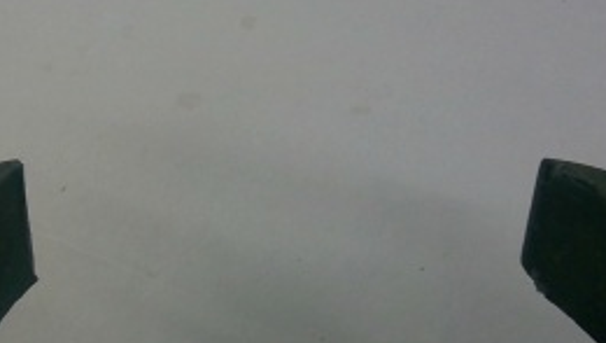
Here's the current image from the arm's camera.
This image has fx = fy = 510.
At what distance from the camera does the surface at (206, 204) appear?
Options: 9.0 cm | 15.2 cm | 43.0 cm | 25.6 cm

15.2 cm

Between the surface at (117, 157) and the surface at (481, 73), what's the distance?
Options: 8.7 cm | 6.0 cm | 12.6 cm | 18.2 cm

12.6 cm

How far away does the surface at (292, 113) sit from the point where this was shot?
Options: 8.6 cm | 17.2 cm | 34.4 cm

17.2 cm

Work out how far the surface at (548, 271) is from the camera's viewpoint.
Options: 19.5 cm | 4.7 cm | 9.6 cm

9.6 cm

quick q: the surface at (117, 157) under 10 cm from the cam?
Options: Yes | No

No

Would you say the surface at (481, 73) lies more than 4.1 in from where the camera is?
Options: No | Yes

Yes

